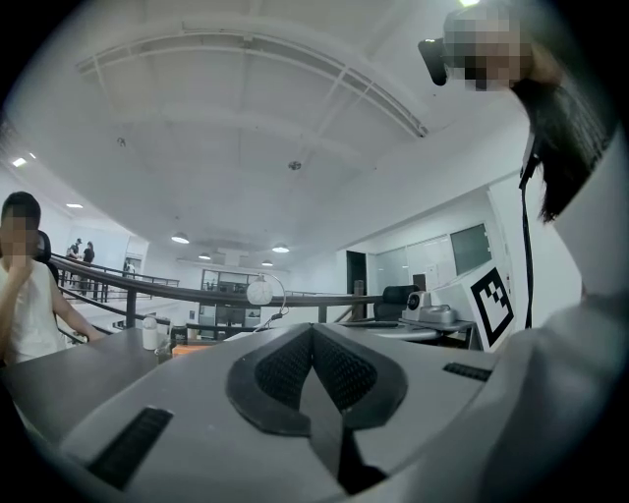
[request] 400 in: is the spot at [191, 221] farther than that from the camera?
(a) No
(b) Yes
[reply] a
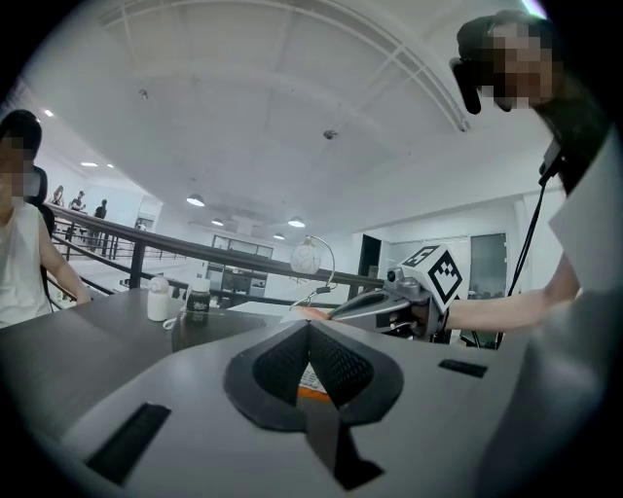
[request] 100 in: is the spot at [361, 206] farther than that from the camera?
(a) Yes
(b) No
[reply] a
